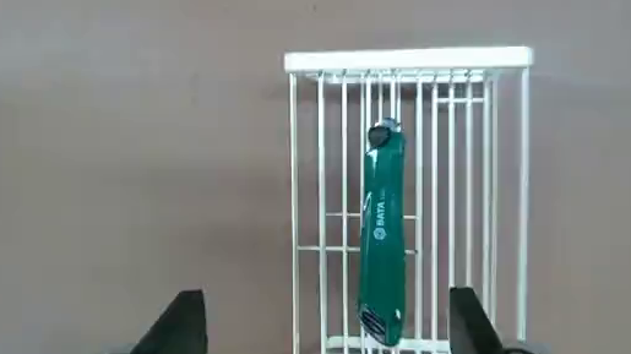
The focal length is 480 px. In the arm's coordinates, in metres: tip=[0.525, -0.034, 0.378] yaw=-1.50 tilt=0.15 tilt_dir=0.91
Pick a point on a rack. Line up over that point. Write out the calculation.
Rack: at (407, 59)
Where the gripper would land: (377, 197)
Offset right in the image ≈ 0.022 m
Offset up in the image ≈ 0.102 m
Image right, in the arm's axes = (cos(yaw), sin(yaw)) = (cos(-1.50), sin(-1.50)) = (0.071, -0.997)
Image up, in the arm's axes = (-sin(yaw), cos(yaw)) = (0.997, 0.071)
Move = offset right × image right + offset up × image up = 0.022 × (0.071, -0.997) + 0.102 × (0.997, 0.071) = (0.103, -0.015) m
Goal = tip + move = (0.525, -0.034) + (0.103, -0.015) = (0.628, -0.049) m
Distance to move = √(0.103² + (-0.015)²) = 0.104 m
Lined up before the move (within 0.02 m)? 0.104 ≥ 0.02, so no
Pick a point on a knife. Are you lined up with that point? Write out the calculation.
Knife: at (382, 230)
Where the gripper would land: (377, 197)
Offset right in the image ≈ 0.004 m
Offset up in the image ≈ -0.023 m
Image right, in the arm's axes = (cos(yaw), sin(yaw)) = (cos(-1.50), sin(-1.50)) = (0.071, -0.997)
Image up, in the arm's axes = (-sin(yaw), cos(yaw)) = (0.997, 0.071)
Move = offset right × image right + offset up × image up = 0.004 × (0.071, -0.997) + (-0.023) × (0.997, 0.071) = (-0.023, -0.006) m
Goal = tip + move = (0.525, -0.034) + (-0.023, -0.006) = (0.502, -0.040) m
Distance to move = √((-0.023)² + (-0.006)²) = 0.024 m
Lined up (within 0.02 m)? 0.024 ≥ 0.02, so no
